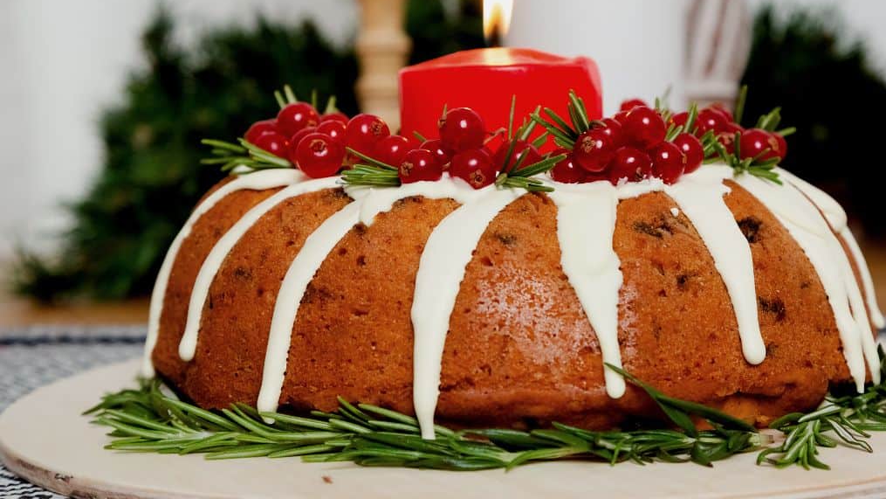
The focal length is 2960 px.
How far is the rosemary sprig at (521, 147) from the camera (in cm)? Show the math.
Opposite edges: (538, 107), (538, 192)
Real span ≈ 2.1 cm
Apparent span = 192 - 107 = 85 px
Distance = focal length · real span / apparent span = 2960 · 2.1 / 85 = 73.1 cm
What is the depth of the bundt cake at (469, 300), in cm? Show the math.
Opposite edges: (148, 310), (877, 300)
Real span ≈ 17.8 cm
Apparent span = √((877 - 148)² + (310 - 300)²) = 729 px
Distance = focal length · real span / apparent span = 2960 · 17.8 / 729 = 72.3 cm
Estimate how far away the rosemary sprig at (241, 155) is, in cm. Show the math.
Opposite edges: (201, 161), (288, 160)
Real span ≈ 2.3 cm
Apparent span = √((288 - 201)² + (161 - 160)²) = 87 px
Distance = focal length · real span / apparent span = 2960 · 2.3 / 87 = 78.3 cm
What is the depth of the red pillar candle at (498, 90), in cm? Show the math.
Opposite edges: (399, 99), (600, 78)
Real span ≈ 5.1 cm
Apparent span = √((600 - 399)² + (99 - 78)²) = 202 px
Distance = focal length · real span / apparent span = 2960 · 5.1 / 202 = 74.7 cm
